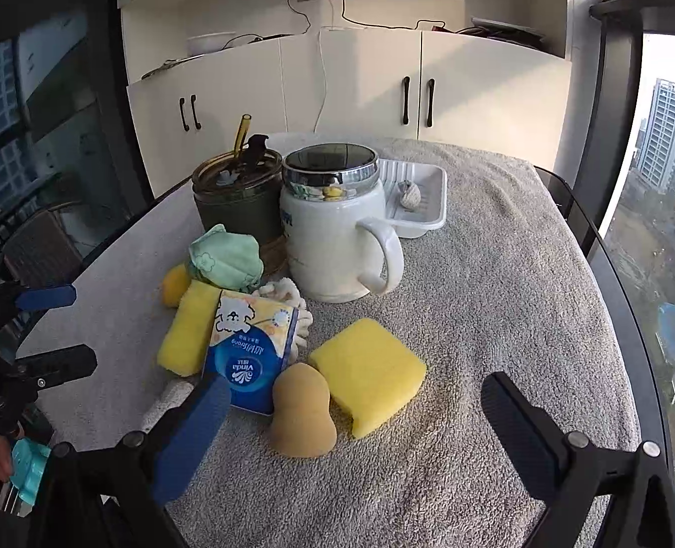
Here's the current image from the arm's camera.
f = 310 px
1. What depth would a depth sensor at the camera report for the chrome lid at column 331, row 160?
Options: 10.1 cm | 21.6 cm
21.6 cm
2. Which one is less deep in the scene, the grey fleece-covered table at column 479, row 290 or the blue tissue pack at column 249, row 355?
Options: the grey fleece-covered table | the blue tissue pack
the blue tissue pack
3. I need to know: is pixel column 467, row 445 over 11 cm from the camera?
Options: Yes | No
Yes
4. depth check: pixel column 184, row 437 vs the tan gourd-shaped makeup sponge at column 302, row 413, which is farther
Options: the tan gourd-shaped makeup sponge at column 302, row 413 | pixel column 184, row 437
the tan gourd-shaped makeup sponge at column 302, row 413
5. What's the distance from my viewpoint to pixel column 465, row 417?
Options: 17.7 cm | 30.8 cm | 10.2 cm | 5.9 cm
17.7 cm
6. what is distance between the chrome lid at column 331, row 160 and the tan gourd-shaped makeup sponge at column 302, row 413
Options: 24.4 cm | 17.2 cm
17.2 cm
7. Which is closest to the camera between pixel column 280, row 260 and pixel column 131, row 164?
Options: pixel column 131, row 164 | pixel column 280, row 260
pixel column 280, row 260
